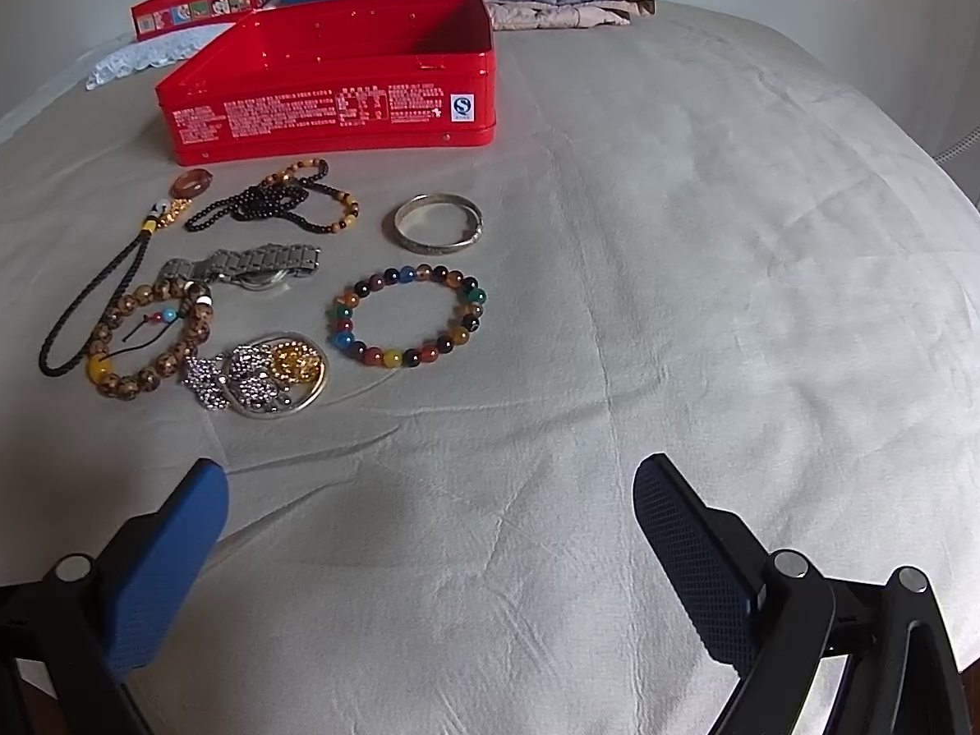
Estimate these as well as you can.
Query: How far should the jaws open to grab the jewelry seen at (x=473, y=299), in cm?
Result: 7 centimeters
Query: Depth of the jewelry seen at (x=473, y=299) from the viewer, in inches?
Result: 9 inches
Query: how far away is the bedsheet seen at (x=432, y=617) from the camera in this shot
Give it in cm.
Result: 14 centimeters
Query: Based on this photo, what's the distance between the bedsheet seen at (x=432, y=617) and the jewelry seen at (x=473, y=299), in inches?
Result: 5 inches
